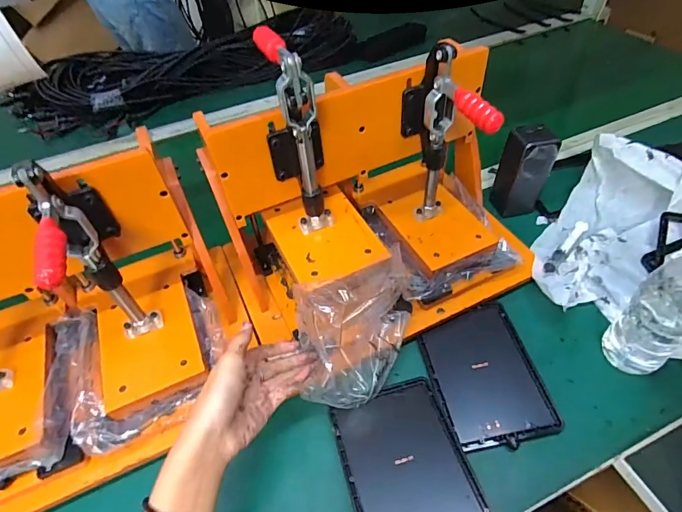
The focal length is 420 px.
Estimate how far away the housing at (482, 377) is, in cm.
47.6
